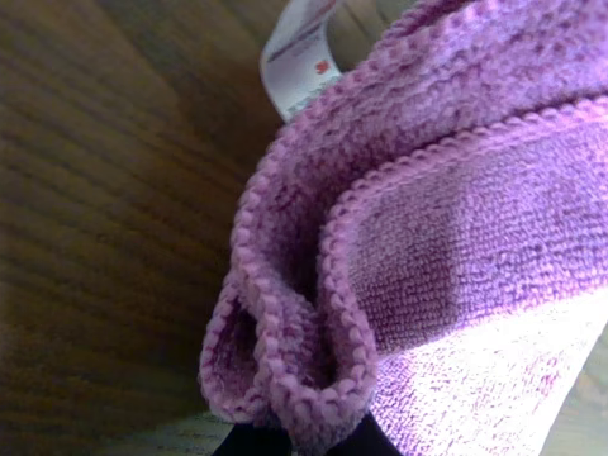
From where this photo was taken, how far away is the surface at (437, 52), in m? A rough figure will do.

Approximately 0.07 m

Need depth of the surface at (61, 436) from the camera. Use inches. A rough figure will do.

Approximately 3 in

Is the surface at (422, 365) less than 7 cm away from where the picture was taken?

No

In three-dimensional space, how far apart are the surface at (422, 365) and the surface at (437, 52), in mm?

Approximately 81 mm

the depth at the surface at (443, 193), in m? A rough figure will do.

Approximately 0.08 m

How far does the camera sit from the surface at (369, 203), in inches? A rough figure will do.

Approximately 3 in

